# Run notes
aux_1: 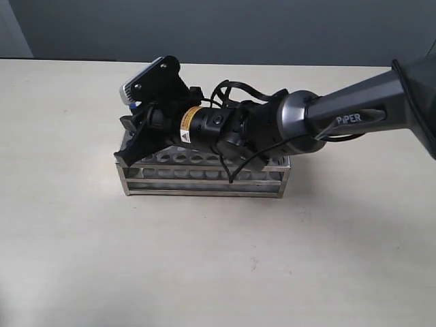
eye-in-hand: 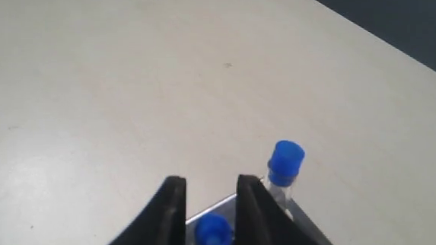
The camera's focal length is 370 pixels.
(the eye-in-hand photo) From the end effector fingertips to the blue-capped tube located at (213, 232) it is 0.9 centimetres.
